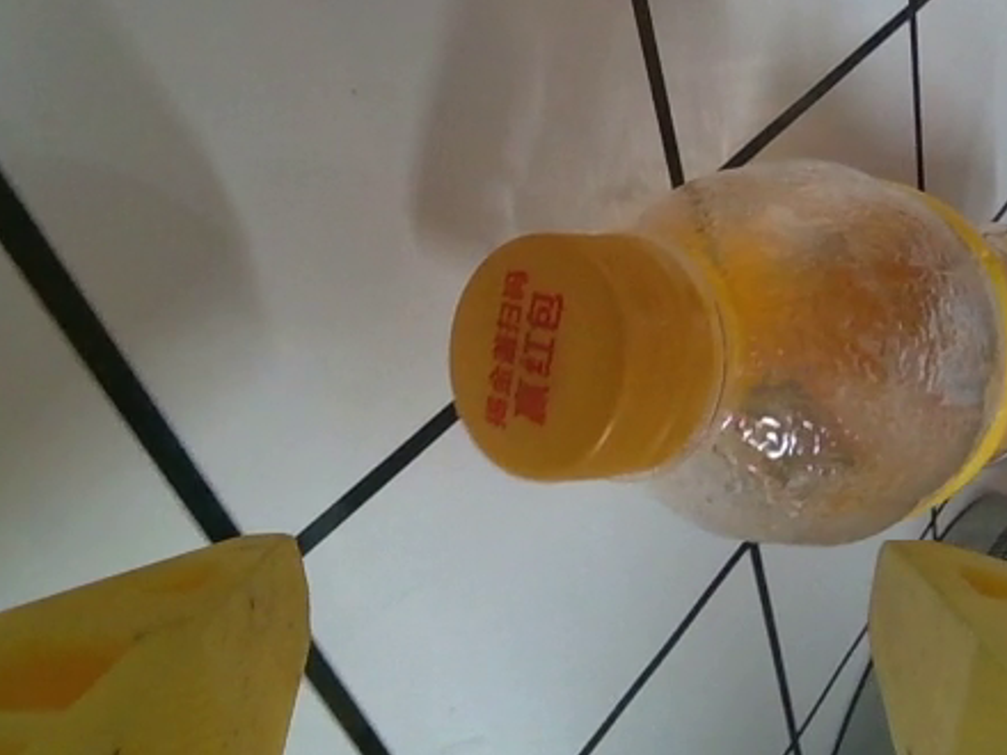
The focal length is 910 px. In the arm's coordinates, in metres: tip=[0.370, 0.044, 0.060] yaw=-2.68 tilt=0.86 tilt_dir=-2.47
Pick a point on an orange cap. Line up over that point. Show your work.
Orange cap: pixel (587, 337)
Spot straight below the gripper: (316, 427)
Offset right in the image ≈ 0.011 m
Offset up in the image ≈ 0.020 m
Image right, in the arm's axes = (cos(yaw), sin(yaw)) = (cos(-2.68), sin(-2.68)) = (-0.895, -0.445)
Image up, in the arm's axes = (-sin(yaw), cos(yaw)) = (0.445, -0.895)
Move = offset right × image right + offset up × image up = 0.011 × (-0.895, -0.445) + 0.020 × (0.445, -0.895) = (-0.001, -0.023) m
New position = tip + move = (0.370, 0.044) + (-0.001, -0.023) = (0.369, 0.021) m
Length of the move = √((-0.001)² + (-0.023)²) = 0.023 m
Lined up to begin with (within 0.02 m)? 0.023 ≥ 0.02, so no
